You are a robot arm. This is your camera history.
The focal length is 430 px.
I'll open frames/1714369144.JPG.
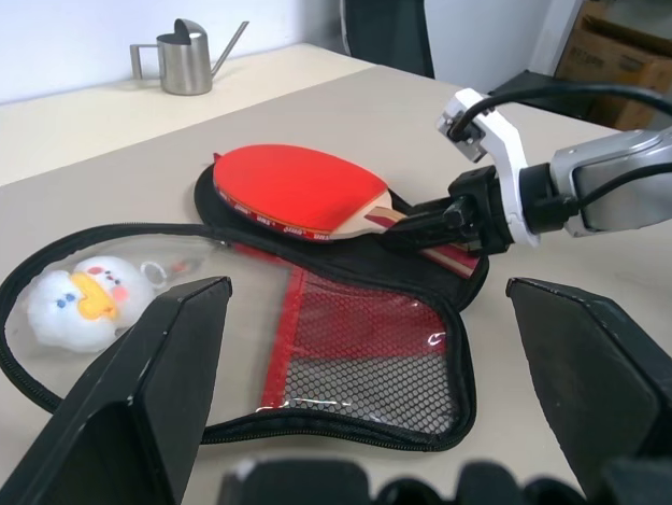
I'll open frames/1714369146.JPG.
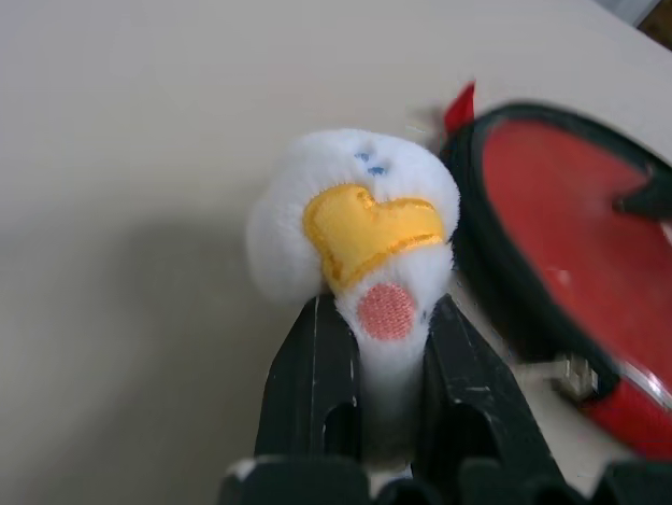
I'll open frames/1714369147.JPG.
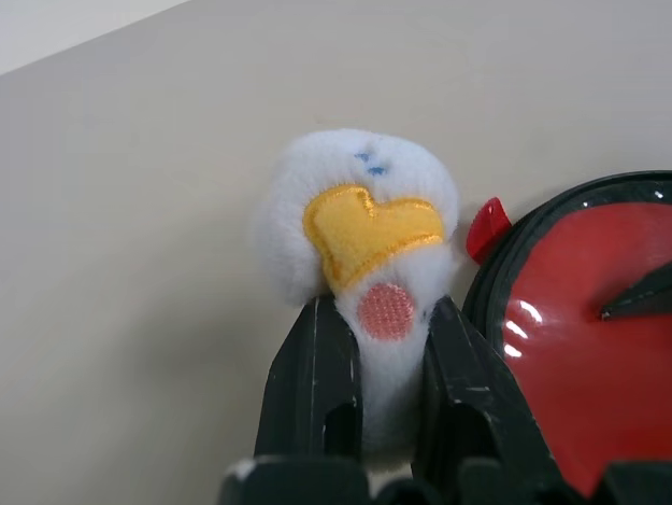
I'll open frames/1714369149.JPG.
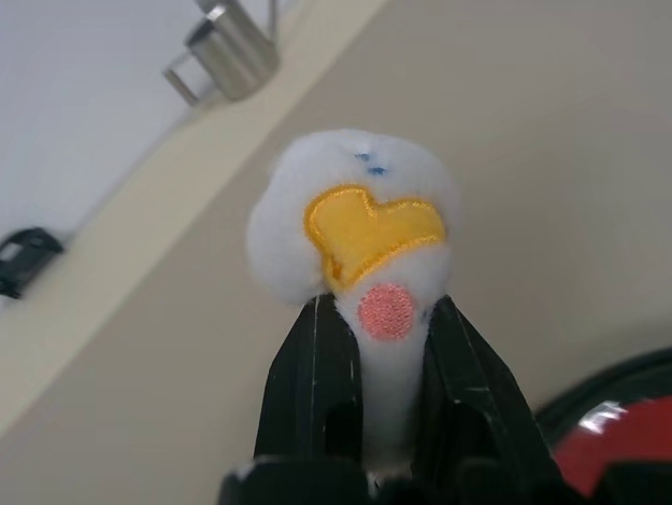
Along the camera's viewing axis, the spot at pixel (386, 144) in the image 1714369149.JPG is 0.091 metres out.
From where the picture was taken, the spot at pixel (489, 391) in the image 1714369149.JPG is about 0.063 metres away.
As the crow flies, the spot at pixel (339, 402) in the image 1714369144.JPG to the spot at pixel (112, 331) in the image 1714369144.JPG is 0.137 metres.
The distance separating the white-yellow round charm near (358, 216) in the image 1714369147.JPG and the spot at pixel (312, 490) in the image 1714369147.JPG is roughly 0.046 metres.
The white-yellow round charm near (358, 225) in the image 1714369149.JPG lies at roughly 0.081 metres from the camera.
